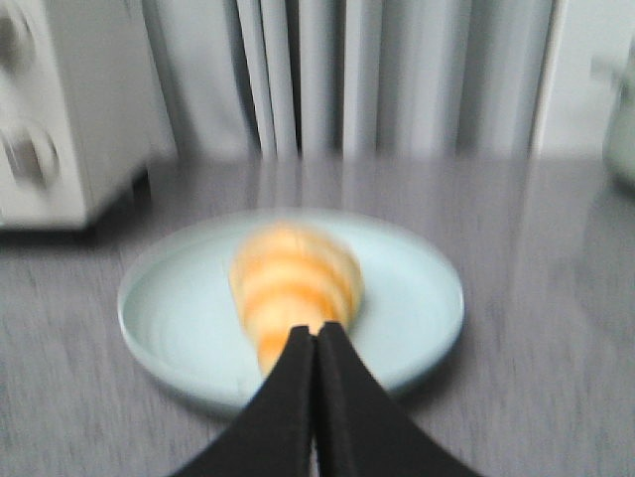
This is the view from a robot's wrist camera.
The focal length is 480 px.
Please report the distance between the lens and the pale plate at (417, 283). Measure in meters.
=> 0.325 meters
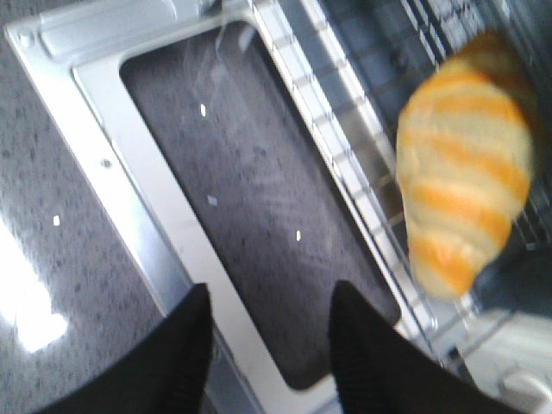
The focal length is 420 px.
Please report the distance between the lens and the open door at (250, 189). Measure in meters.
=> 0.280 meters
